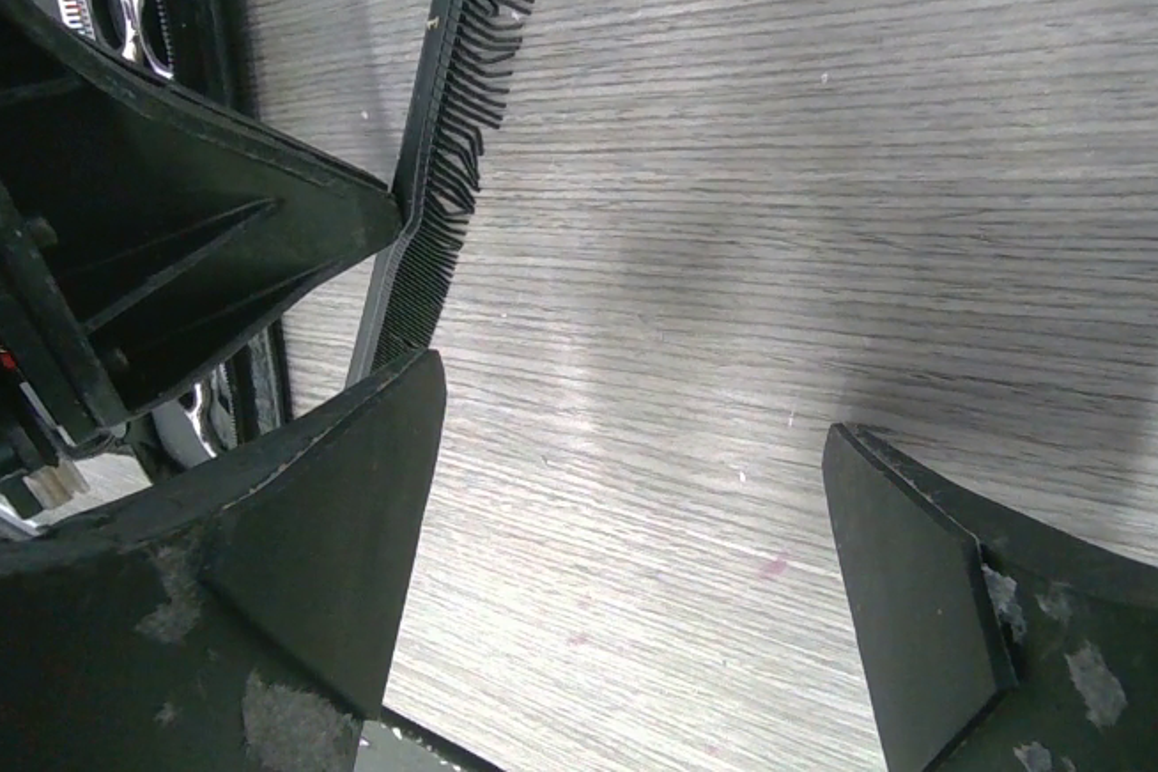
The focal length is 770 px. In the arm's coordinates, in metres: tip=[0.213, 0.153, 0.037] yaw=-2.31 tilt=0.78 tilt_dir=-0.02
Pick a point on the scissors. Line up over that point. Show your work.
Scissors: at (115, 9)
Going straight down, the gripper lands at: (689, 393)
Gap right in the picture ≈ -0.192 m
Gap up in the picture ≈ 0.087 m
Picture right, in the arm's axes = (cos(yaw), sin(yaw)) = (cos(-2.31), sin(-2.31)) = (-0.674, -0.739)
Picture up, in the arm's axes = (-sin(yaw), cos(yaw)) = (0.739, -0.674)
Move = gap right · picture right + gap up · picture up = -0.192 · (-0.674, -0.739) + 0.087 · (0.739, -0.674) = (0.194, 0.083) m
New position = tip + move = (0.213, 0.153) + (0.194, 0.083) = (0.407, 0.236) m
Distance to move = √(0.194² + 0.083²) = 0.211 m
Lined up already (within 0.02 m)? 0.211 ≥ 0.02, so no
